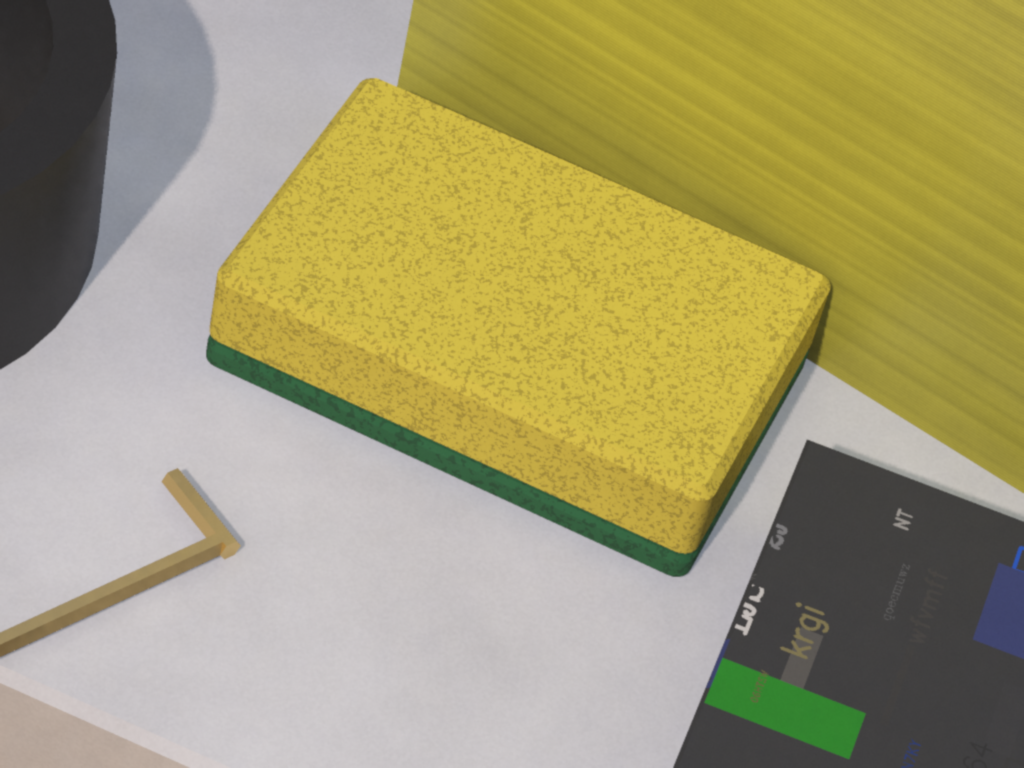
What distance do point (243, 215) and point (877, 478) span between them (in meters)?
0.138

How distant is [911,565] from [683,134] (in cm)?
10.0

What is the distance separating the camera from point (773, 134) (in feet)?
2.072

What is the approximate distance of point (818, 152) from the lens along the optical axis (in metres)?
0.627

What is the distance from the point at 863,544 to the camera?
1.960 feet

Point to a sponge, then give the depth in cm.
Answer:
[517,323], 62.0 cm

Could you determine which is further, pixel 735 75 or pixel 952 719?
pixel 735 75

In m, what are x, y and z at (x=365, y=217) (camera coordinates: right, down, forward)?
(-0.027, -0.031, 0.631)

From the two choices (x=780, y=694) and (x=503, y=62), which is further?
(x=503, y=62)

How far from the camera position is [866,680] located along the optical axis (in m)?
0.578

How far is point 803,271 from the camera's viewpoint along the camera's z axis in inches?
25.23

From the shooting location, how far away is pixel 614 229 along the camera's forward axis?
64.0cm

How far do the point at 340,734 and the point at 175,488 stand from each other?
5.8 centimetres

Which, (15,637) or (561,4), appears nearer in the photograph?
(15,637)

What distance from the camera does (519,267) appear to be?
0.629m

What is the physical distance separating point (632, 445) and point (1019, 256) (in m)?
0.078

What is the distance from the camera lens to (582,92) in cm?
65.5

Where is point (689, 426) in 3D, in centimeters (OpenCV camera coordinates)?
(3.2, 0.8, 61.0)
